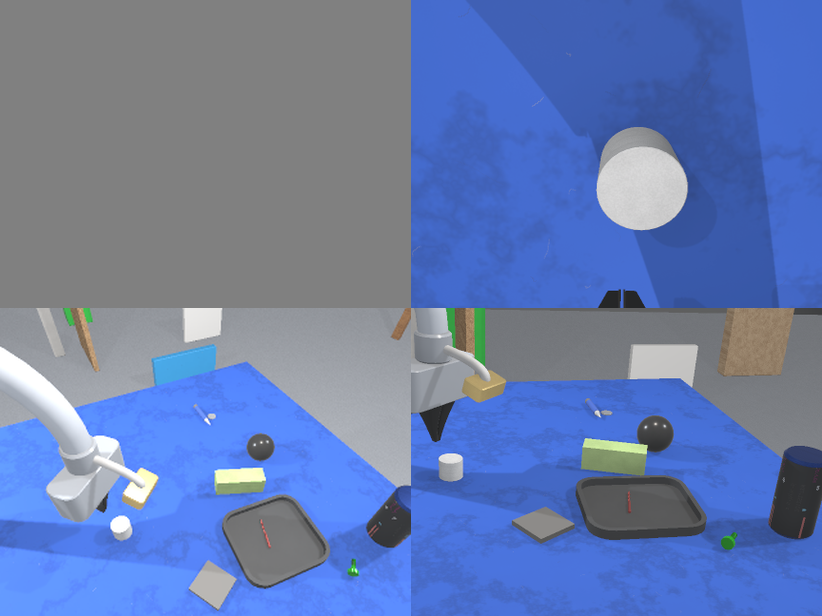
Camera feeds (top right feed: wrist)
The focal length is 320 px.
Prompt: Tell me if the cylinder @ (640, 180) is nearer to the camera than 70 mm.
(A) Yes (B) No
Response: (B) No

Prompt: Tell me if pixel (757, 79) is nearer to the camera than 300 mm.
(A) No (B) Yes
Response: (B) Yes

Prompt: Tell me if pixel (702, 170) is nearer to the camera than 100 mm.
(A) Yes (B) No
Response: (B) No

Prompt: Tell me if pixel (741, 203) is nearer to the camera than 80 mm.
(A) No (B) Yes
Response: (A) No

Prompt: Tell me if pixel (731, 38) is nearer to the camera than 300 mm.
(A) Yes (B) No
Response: (A) Yes

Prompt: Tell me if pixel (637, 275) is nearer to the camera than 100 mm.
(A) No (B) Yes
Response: (A) No

